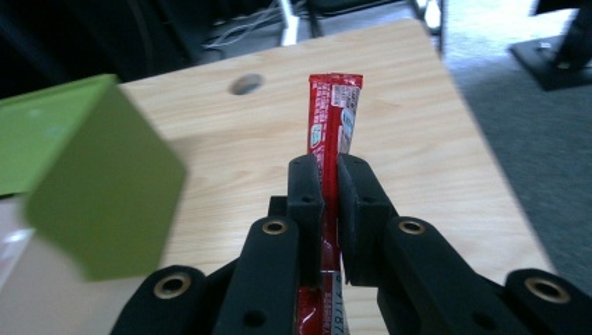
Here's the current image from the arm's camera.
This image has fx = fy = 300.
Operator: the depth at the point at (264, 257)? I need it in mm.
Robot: 62
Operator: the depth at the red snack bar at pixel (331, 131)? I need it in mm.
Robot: 109
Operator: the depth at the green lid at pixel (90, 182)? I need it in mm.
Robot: 211
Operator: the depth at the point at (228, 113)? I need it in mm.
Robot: 396
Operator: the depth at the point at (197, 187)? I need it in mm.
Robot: 322
